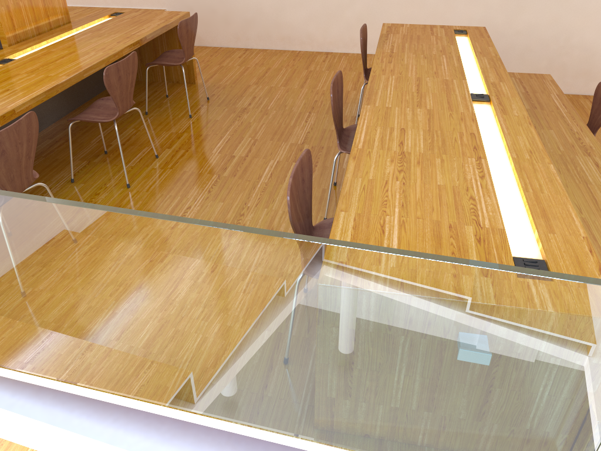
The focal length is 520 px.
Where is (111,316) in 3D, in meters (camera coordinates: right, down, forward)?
(-0.58, 0.28, 1.59)

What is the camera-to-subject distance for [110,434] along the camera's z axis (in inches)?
76.3

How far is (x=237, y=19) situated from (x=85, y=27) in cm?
199

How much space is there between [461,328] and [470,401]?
256 mm

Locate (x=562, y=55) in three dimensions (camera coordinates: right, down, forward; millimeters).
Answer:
(2609, -1692, 5182)

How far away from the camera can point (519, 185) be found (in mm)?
1841

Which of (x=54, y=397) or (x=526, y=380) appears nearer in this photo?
(x=526, y=380)

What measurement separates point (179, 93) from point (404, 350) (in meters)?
3.68

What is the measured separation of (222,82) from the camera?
472cm

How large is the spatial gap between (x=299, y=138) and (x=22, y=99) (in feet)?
5.71

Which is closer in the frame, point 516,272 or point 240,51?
point 516,272

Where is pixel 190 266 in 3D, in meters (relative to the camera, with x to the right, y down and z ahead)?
(-0.29, 0.11, 1.39)

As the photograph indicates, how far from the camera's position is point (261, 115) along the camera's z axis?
4022 mm

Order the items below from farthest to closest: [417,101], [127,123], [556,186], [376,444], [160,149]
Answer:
[127,123] → [160,149] → [417,101] → [556,186] → [376,444]

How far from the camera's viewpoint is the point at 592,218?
2.22 meters

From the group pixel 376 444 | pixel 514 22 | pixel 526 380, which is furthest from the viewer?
pixel 514 22

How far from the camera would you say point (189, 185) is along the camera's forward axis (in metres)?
3.09

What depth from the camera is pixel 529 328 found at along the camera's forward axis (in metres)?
1.21

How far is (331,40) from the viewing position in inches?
217

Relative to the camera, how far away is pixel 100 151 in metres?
3.48

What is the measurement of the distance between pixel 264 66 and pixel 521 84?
8.04 ft

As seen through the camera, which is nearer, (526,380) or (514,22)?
(526,380)

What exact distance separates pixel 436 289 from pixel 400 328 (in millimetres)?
158
